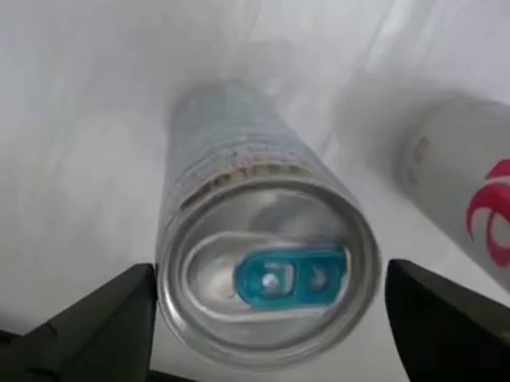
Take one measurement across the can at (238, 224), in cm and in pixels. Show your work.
True span ≈ 4.9 cm
Edge pixels: (161, 216), (374, 240)
Apparent span = √((374 - 161)² + (240 - 216)²) = 214 px
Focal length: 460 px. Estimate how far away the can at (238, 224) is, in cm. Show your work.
Distance = focal length × true span / apparent span = 460 × 4.9 / 214 = 10.5 cm
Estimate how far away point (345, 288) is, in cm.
10.7
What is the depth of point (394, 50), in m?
0.22
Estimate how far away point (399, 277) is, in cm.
10.2
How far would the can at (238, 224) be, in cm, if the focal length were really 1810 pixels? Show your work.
Distance = focal length × true span / apparent span = 1810 × 4.9 / 214 = 41.4 cm
